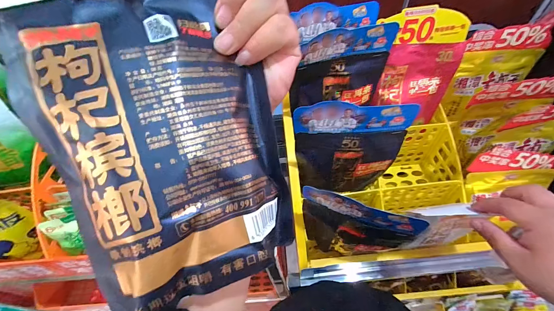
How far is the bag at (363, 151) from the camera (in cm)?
39.1
